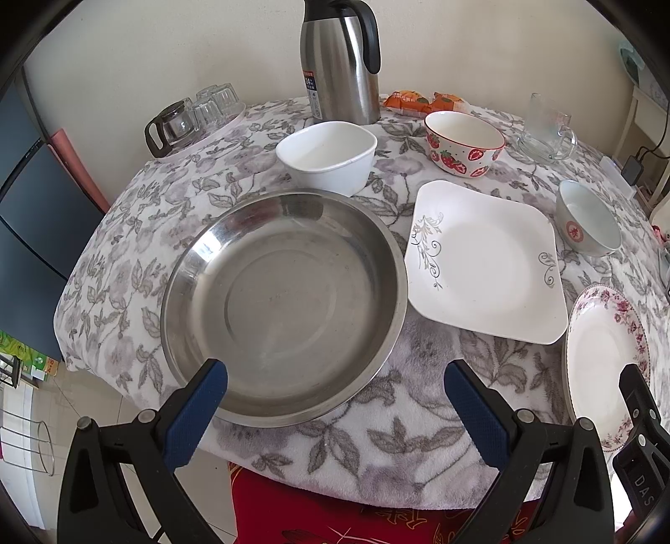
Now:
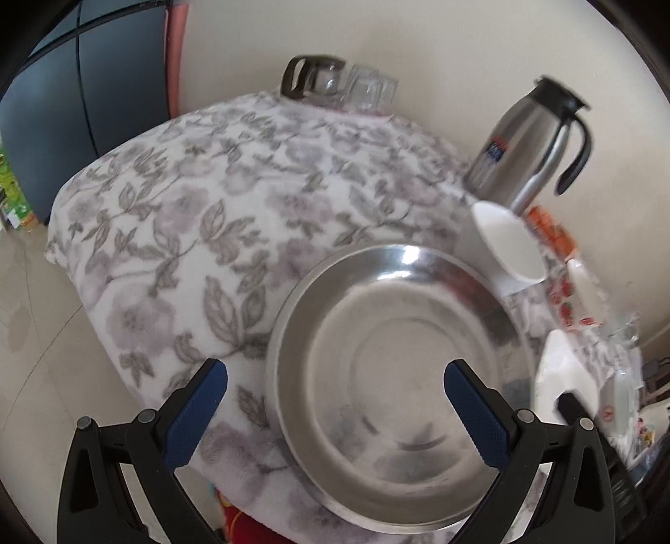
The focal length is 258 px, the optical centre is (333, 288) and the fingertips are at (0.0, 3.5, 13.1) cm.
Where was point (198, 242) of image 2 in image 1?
[133, 293]
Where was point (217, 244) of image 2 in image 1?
[141, 287]
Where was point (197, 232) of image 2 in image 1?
[131, 287]
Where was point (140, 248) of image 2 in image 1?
[107, 317]
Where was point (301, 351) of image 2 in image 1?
[186, 331]
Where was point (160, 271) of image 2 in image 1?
[120, 322]
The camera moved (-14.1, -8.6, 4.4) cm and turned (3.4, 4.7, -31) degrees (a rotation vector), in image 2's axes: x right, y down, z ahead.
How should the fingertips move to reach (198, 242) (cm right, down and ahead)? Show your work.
Match in image 1: (133, 293)
Lens distortion: too large to triangulate
Depth ≈ 21.2 cm
Right of the camera ≈ -12.5 cm
Down from the camera ≈ -4.2 cm
Offset = (right, down, depth) - fingertips = (-12.5, -4.2, 21.2) - (0.0, 3.5, 13.1) = (-12.5, -7.7, 8.1) cm
Would the fingertips close on that exact spot? no
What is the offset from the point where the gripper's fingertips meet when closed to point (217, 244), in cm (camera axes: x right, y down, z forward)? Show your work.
Match in image 1: (141, 287)
Lens distortion: too large to triangulate
Depth ≈ 21.5 cm
Right of the camera ≈ -10.6 cm
Down from the camera ≈ -4.0 cm
Offset = (right, down, depth) - fingertips = (-10.6, -4.0, 21.5) - (0.0, 3.5, 13.1) = (-10.6, -7.5, 8.4) cm
Would the fingertips close on that exact spot? no
